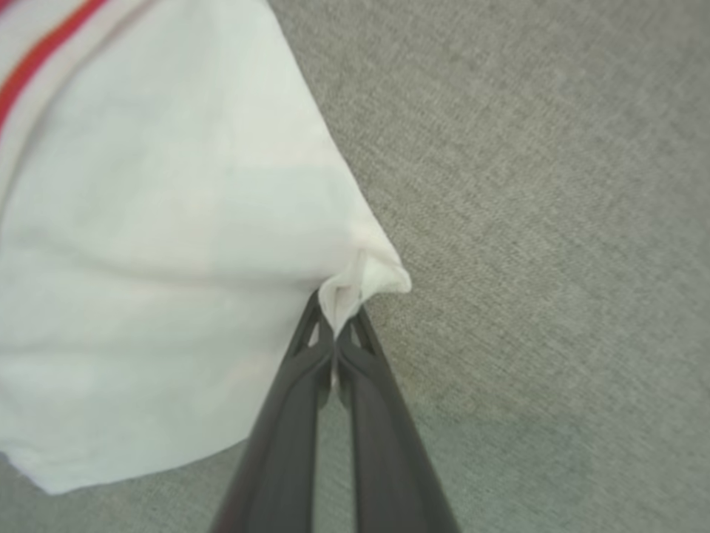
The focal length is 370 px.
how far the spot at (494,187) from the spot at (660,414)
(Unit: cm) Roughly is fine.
9 cm
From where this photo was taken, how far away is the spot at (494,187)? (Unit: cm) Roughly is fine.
10 cm
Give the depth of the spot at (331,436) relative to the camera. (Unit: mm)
106 mm
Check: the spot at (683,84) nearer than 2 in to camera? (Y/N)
N
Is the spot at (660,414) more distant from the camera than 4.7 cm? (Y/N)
Y
